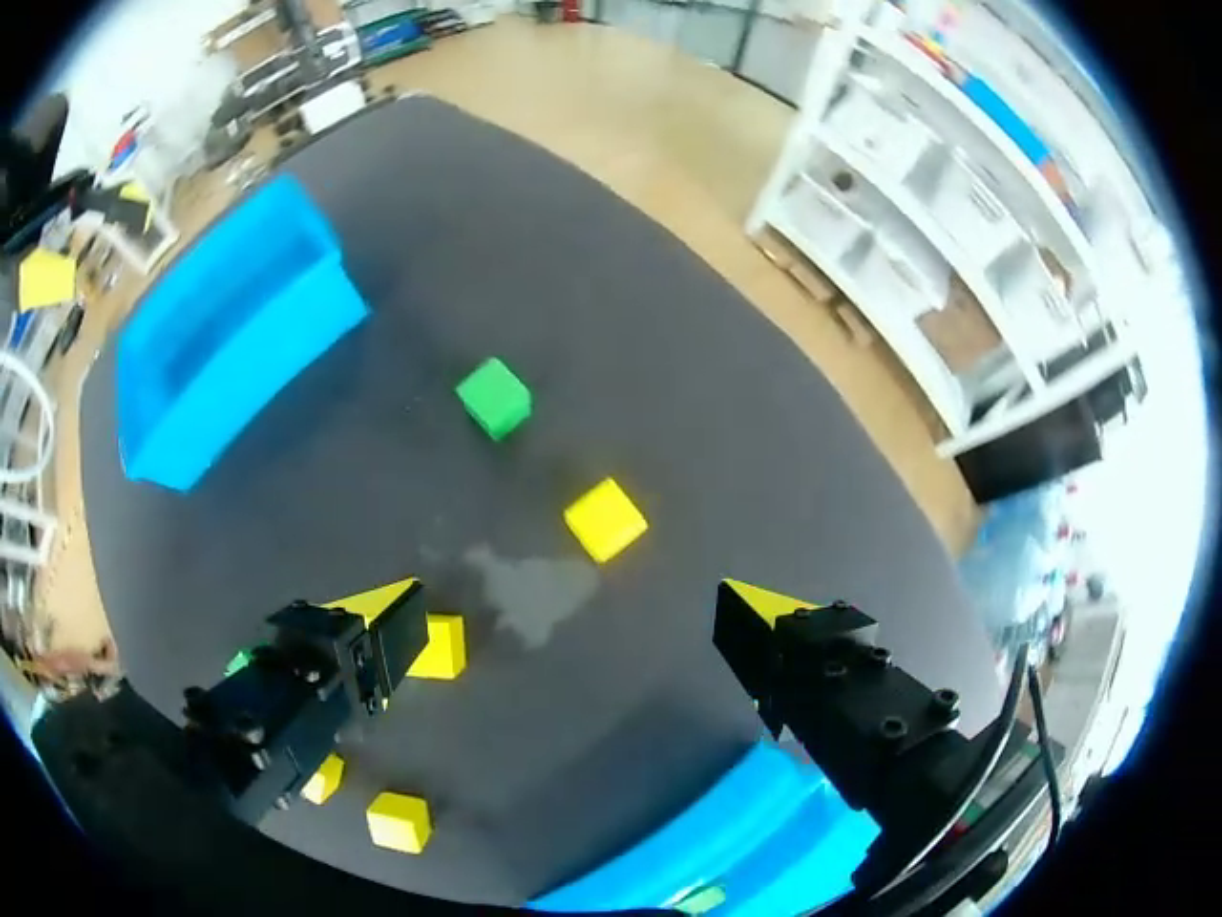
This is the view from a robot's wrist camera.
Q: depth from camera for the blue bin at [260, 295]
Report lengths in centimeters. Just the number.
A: 25.9
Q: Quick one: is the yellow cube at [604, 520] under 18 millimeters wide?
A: Nope
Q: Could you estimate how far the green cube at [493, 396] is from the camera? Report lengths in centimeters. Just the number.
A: 21.2
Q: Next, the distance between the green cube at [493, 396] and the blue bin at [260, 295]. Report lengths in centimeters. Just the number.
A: 27.6
